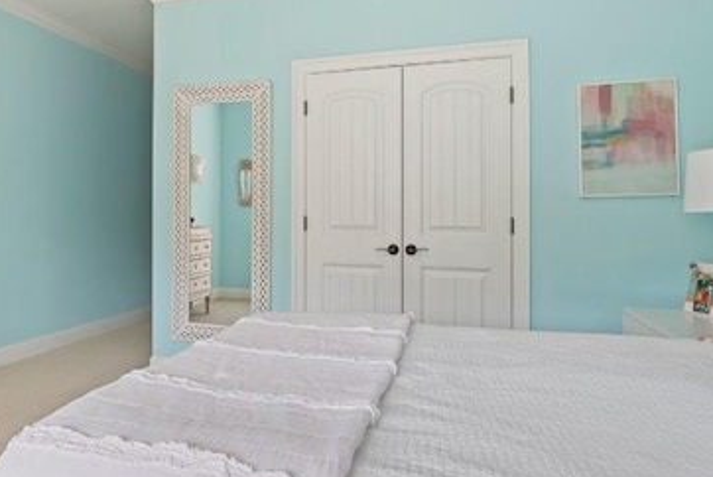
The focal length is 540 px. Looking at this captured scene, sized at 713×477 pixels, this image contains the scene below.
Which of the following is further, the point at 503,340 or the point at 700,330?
the point at 700,330

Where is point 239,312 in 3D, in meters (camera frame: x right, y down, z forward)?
(-0.82, 0.51, 3.60)

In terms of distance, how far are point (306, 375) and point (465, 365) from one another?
47 centimetres

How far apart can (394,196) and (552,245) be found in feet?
3.01

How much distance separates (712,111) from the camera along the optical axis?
10.2 ft

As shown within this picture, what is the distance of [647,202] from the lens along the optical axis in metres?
3.15

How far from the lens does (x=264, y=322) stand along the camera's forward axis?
74.6 inches

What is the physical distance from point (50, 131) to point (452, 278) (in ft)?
10.8

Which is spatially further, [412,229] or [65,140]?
[65,140]

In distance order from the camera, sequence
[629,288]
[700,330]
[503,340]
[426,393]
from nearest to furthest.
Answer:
[426,393]
[503,340]
[700,330]
[629,288]

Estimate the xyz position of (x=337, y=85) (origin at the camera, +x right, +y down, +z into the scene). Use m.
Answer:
(-0.14, -0.97, 3.40)

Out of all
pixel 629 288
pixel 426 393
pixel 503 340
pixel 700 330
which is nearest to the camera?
pixel 426 393

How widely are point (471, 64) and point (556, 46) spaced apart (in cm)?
45

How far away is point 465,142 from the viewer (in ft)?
10.8

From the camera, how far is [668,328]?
8.03 feet

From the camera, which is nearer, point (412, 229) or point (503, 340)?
point (503, 340)

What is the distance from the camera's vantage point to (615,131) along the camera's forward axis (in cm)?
315

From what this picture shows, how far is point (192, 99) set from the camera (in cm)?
358

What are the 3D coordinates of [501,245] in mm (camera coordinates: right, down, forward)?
(803, 38, 3266)

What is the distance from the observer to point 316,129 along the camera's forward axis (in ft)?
11.3

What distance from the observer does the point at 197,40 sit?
3.55 meters

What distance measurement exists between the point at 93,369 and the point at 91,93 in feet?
8.01

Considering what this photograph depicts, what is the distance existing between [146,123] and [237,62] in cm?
229
